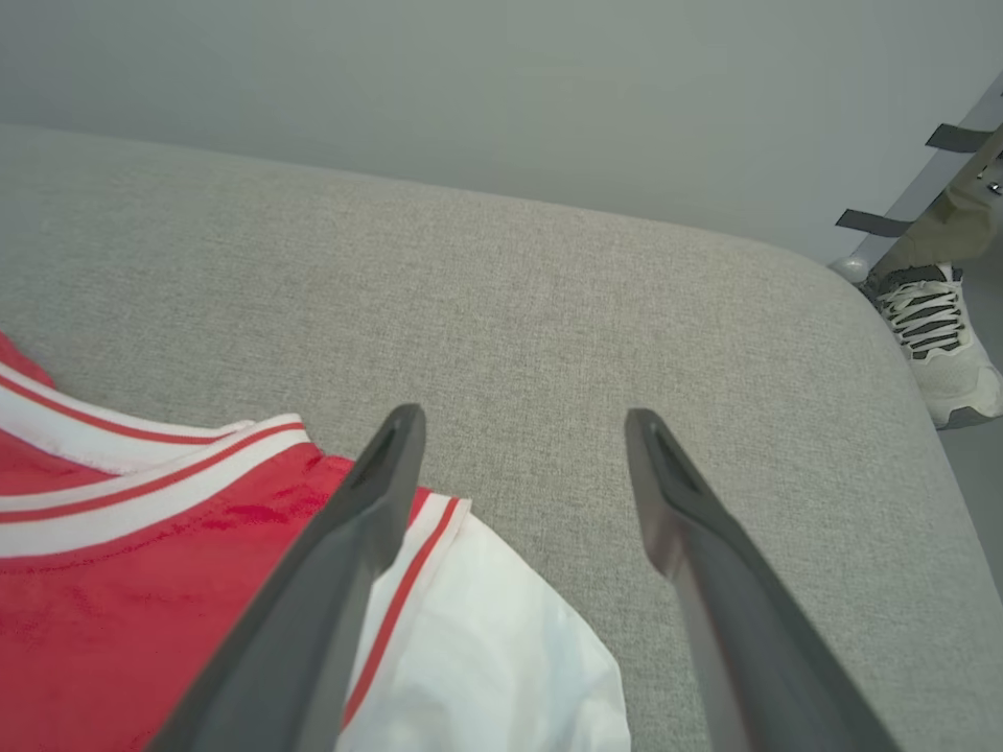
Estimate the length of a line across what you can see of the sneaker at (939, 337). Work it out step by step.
Real span ≈ 20.3 cm
Edge pixels: (911, 269), (975, 423)
Apparent span = sqrt((975 - 911)^2 + (423 - 269)^2) = 167 px
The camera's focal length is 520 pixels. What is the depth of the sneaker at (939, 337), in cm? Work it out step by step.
Distance = focal length * real span / apparent span = 520 * 20.3 / 167 = 63.2 cm
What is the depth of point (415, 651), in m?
0.16
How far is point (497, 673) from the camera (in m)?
0.16
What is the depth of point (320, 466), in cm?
19.6
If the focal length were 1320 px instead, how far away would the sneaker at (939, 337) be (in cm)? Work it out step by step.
Distance = focal length * real span / apparent span = 1320 * 20.3 / 167 = 160.5 cm
